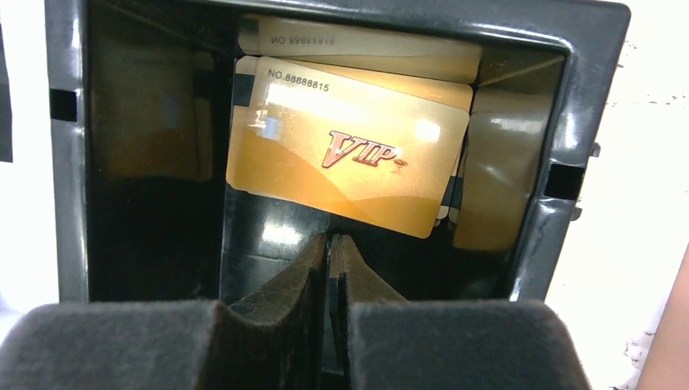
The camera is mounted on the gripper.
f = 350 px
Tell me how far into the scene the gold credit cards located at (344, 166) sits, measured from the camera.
14.1 centimeters
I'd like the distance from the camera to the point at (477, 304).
3.4 centimeters
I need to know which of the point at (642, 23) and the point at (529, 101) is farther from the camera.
The point at (642, 23)
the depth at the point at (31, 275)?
18.8 centimeters
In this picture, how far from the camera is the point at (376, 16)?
7.6 centimeters
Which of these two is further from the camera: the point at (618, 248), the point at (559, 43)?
The point at (618, 248)
